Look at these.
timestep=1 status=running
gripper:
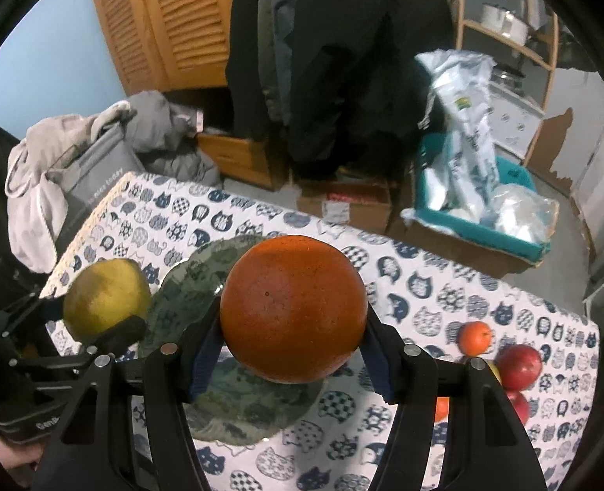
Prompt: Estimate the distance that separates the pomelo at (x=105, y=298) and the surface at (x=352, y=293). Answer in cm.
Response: 14.5

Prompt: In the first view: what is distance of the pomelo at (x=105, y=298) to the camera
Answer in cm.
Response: 11.2

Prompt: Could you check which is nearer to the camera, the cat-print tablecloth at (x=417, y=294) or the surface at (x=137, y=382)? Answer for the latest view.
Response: surface at (x=137, y=382)

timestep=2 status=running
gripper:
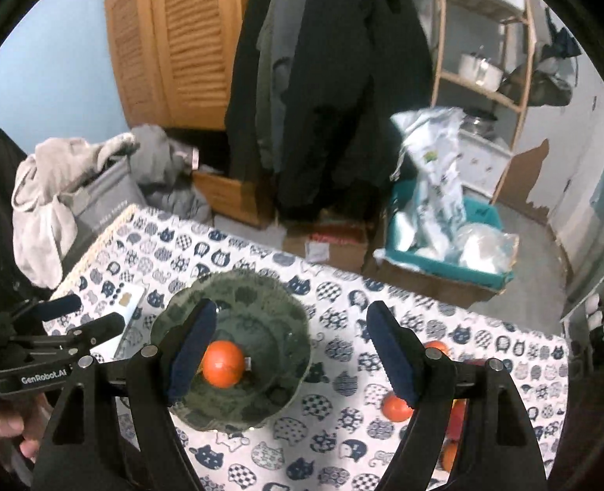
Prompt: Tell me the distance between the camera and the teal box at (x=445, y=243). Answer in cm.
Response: 50.9

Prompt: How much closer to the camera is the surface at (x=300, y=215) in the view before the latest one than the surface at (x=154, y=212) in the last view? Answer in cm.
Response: 15.0

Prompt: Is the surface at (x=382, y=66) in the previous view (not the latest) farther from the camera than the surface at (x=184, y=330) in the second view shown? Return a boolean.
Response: true

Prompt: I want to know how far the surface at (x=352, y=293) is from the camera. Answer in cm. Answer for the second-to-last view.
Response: 8.8

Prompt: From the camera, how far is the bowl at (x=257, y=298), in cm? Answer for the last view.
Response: 39.2

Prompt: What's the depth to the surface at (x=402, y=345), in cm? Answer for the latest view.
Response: 7.9

